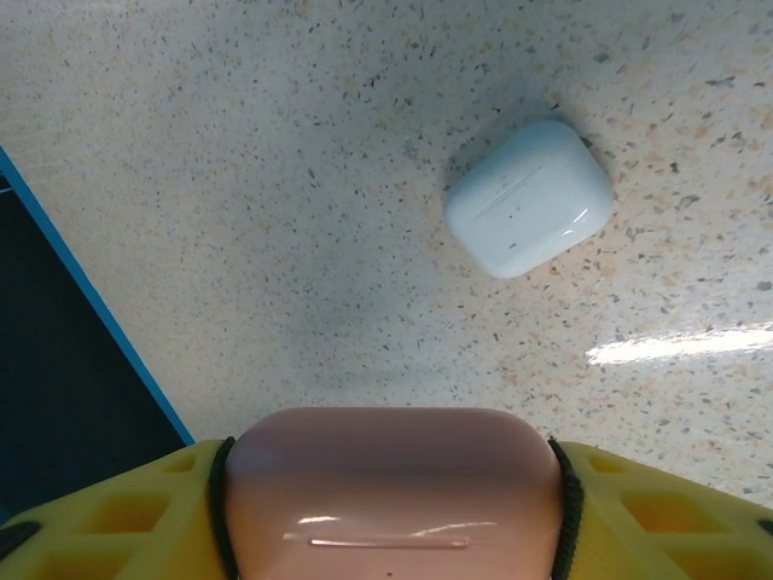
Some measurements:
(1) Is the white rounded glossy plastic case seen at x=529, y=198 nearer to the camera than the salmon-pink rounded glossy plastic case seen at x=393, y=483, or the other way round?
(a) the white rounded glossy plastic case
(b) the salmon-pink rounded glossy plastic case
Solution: b
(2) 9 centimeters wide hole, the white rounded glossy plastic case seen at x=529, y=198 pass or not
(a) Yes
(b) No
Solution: a
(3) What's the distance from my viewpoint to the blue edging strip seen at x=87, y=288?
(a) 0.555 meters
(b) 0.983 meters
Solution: a
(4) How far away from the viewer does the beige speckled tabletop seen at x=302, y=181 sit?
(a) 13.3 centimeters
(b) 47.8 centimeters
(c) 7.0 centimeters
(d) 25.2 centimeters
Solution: d
